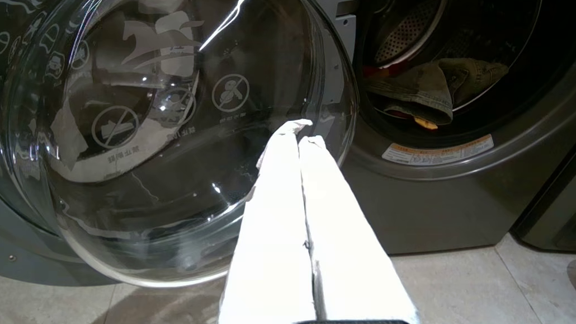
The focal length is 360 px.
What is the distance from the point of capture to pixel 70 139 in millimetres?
362

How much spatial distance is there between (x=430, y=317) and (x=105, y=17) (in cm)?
90.3

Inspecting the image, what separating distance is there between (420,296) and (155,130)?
782mm

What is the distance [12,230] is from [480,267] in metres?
1.050

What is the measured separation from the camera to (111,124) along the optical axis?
39.4 cm

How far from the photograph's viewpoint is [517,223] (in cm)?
107.5

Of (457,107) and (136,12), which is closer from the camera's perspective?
(136,12)

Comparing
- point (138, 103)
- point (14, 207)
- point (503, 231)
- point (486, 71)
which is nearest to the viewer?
point (14, 207)

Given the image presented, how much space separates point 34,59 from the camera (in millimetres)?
293

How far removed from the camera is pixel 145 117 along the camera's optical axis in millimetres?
420

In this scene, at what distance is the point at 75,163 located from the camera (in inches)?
14.78

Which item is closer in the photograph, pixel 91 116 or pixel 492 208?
pixel 91 116

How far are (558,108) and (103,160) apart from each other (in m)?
0.842

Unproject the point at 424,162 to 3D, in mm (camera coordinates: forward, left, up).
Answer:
(803, -286, 0)

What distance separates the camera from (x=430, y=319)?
2.887 feet

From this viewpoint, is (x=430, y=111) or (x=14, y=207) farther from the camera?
(x=430, y=111)

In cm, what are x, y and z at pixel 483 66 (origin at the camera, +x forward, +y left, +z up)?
(79.3, -40.4, 20.0)

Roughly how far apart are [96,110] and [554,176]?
1.018m

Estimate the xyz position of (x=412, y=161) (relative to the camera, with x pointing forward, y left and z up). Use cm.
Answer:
(79.9, -25.9, 0.2)

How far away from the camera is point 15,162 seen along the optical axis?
31.1 centimetres

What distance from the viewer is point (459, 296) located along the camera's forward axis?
93.4 cm

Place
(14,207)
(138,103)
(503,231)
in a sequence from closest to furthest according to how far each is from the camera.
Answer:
(14,207) < (138,103) < (503,231)

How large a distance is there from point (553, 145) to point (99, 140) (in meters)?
0.872
